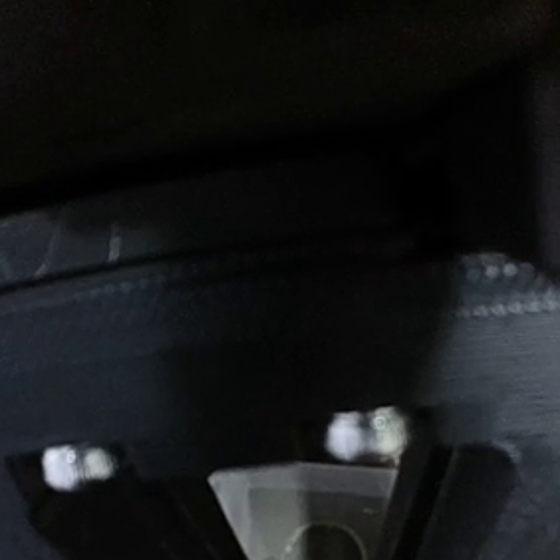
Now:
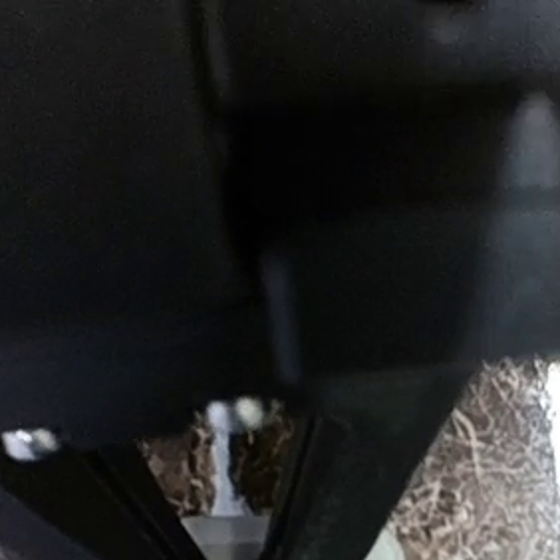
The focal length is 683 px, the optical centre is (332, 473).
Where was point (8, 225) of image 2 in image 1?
moved
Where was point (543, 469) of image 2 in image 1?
out of view
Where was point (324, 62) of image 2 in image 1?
out of view
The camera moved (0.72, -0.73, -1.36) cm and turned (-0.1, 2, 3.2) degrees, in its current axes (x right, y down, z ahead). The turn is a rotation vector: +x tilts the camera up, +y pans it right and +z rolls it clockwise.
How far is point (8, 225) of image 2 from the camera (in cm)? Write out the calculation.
Match in image 1: it moved, so can't triangulate
Depth ~ 2.7 cm
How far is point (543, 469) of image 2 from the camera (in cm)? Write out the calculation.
Match in image 1: out of view, so can't triangulate
Depth ~ 14.2 cm
